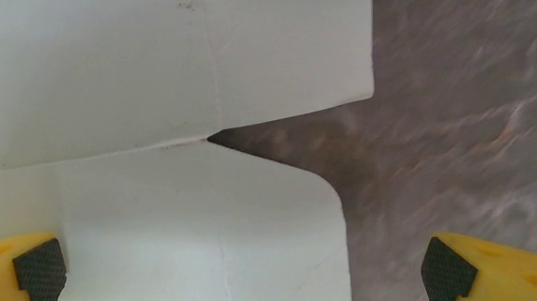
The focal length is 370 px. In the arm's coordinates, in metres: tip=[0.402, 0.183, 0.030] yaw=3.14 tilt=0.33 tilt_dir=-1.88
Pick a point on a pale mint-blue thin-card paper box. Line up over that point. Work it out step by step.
Pale mint-blue thin-card paper box: at (124, 49)
Where the gripper would land: (237, 228)
Error right in the image ≈ -0.029 m
Error up in the image ≈ 0.051 m
Image right, in the arm's axes = (cos(yaw), sin(yaw)) = (cos(3.14), sin(3.14)) = (-1.000, 0.002)
Image up, in the arm's axes = (-sin(yaw), cos(yaw)) = (-0.002, -1.000)
Move = error right × image right + error up × image up = -0.029 × (-1.000, 0.002) + 0.051 × (-0.002, -1.000) = (0.029, -0.051) m
Target = tip + move = (0.402, 0.183) + (0.029, -0.051) = (0.431, 0.132) m
Length of the move = √(0.029² + (-0.051)²) = 0.059 m
Lined up already (within 0.02 m)? 0.059 ≥ 0.02, so no
